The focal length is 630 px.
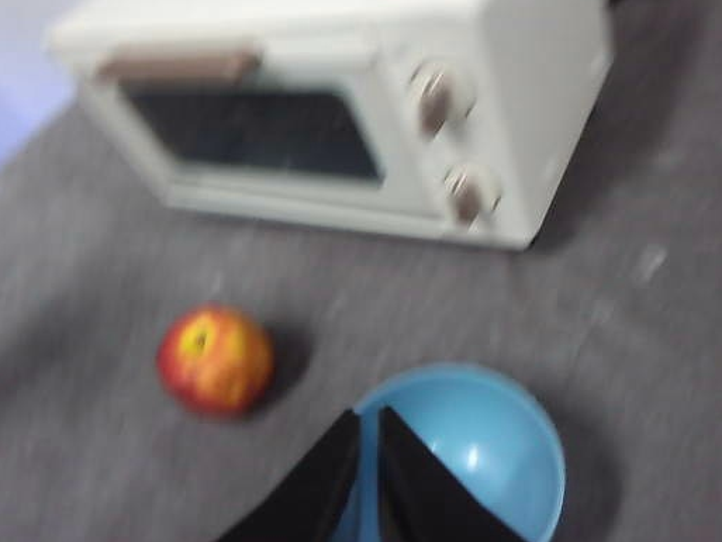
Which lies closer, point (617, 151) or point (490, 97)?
point (490, 97)

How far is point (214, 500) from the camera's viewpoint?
16.02 inches

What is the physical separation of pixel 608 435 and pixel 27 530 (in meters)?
0.388

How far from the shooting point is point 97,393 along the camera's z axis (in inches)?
19.98

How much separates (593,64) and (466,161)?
0.542 feet

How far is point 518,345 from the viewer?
0.407 meters

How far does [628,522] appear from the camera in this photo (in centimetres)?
31.8

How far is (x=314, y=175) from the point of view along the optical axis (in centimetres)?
47.6

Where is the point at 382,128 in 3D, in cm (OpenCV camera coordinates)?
(1.3, -8.9, 39.6)

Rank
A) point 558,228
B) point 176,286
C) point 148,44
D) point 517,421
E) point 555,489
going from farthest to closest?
point 176,286
point 558,228
point 148,44
point 517,421
point 555,489

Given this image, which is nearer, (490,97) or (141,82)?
(490,97)

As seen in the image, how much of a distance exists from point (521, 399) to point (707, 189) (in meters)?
0.233

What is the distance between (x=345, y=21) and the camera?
341 millimetres

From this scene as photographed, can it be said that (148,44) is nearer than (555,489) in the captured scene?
No

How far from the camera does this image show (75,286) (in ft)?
2.022

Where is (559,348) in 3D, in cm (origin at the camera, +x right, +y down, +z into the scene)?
(12.4, 4.8, 39.6)

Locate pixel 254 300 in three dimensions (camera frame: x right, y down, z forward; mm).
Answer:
(-87, 24, 519)

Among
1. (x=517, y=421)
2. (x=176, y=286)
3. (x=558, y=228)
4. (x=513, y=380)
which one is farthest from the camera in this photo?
(x=176, y=286)

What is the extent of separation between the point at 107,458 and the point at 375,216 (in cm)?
26.3

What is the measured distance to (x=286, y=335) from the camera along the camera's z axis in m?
0.481

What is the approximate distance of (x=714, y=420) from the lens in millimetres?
337

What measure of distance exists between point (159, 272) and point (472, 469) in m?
0.358

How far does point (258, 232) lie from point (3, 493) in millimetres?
281
